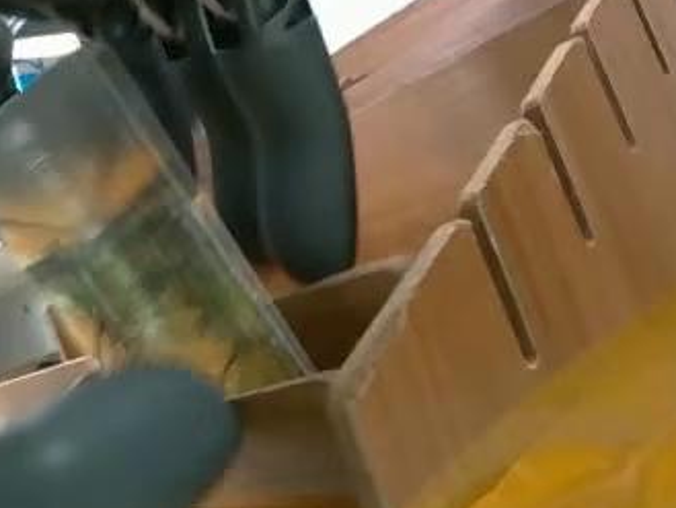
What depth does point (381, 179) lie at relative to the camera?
0.213 m

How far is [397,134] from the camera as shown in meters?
0.207

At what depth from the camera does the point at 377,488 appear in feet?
0.320

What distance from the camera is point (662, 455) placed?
128mm

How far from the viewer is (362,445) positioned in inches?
3.84

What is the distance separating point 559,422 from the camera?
118mm
